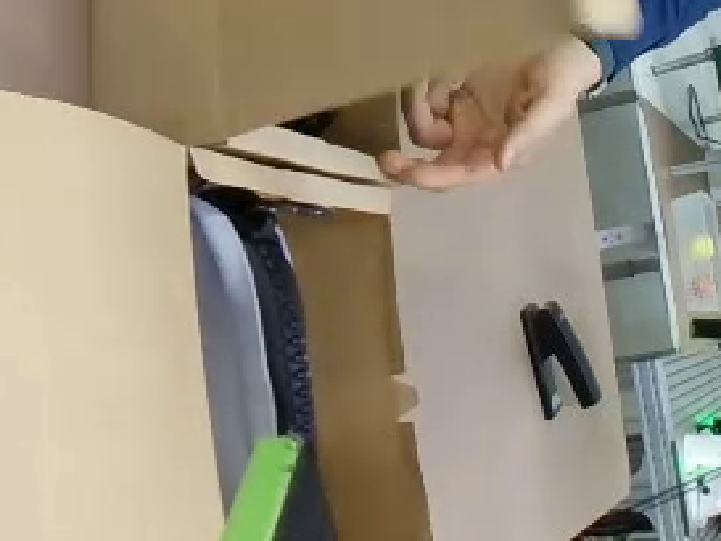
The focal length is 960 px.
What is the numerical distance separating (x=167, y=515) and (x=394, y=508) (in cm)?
23.5

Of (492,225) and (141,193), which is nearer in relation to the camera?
(141,193)

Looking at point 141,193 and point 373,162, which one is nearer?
point 141,193

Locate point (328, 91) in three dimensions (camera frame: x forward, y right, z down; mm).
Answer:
(390, -14, -73)

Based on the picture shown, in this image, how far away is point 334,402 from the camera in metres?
0.577

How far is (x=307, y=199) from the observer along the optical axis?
479mm

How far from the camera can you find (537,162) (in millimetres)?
1054

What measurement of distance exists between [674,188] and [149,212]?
1.826 meters

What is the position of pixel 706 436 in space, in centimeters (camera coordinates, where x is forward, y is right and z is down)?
(217.6, 81.8, 41.1)

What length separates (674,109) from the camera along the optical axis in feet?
7.148

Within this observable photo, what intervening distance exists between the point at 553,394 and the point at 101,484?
2.302 feet

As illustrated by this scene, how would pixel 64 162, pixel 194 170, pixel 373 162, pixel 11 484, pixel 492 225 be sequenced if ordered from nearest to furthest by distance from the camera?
pixel 11 484 < pixel 64 162 < pixel 194 170 < pixel 373 162 < pixel 492 225

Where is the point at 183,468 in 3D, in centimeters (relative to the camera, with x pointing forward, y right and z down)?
(36.5, -7.0, 7.7)

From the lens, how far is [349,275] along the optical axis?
0.571 metres

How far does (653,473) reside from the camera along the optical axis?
2.043 meters

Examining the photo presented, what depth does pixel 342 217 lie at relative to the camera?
573mm

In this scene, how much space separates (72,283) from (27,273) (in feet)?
0.074

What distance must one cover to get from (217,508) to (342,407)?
200mm

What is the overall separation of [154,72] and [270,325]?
134 millimetres

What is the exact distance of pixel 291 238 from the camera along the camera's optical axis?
588 mm

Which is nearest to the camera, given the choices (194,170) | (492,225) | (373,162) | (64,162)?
(64,162)

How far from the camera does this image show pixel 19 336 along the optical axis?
29.5 cm
